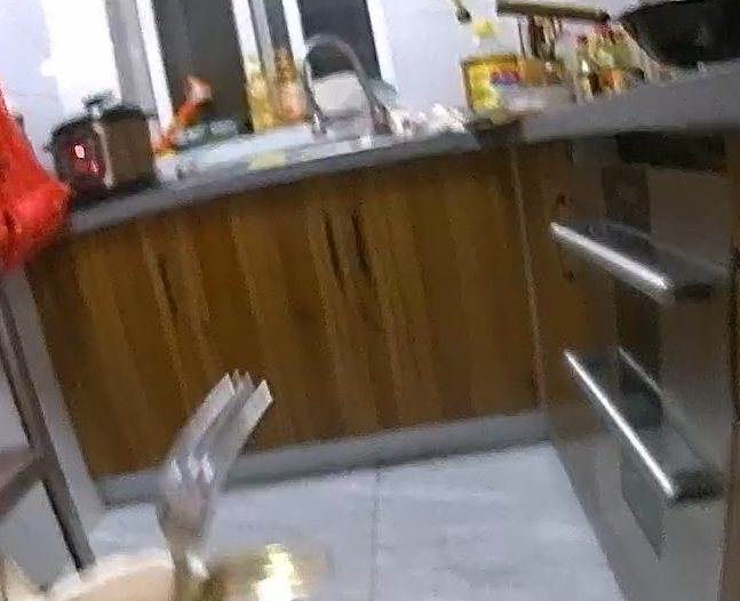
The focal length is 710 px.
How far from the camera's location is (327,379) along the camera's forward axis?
1.678m

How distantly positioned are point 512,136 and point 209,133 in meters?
1.076

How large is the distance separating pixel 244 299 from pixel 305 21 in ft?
3.464

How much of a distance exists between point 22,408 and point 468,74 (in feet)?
4.881

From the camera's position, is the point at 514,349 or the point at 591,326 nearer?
the point at 591,326

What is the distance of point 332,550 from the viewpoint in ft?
4.558

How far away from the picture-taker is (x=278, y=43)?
2.180 m

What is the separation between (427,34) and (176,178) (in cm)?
83.9

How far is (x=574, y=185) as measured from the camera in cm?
106.3

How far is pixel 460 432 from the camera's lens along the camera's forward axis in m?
1.692

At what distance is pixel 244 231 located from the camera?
1610 mm

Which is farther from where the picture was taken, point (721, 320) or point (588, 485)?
point (588, 485)

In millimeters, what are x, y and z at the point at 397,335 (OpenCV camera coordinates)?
(64, 81, 1650)

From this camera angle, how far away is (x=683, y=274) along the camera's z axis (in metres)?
0.637

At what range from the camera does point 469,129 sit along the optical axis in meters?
1.519

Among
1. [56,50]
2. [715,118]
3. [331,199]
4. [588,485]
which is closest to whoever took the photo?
[715,118]

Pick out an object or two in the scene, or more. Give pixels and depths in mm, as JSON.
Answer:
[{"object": "gold utensil", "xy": [268, 573], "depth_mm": 218}, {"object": "silver fork", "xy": [205, 464], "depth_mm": 221}]

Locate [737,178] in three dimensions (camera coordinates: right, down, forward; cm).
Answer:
(28.3, -11.1, 50.0)
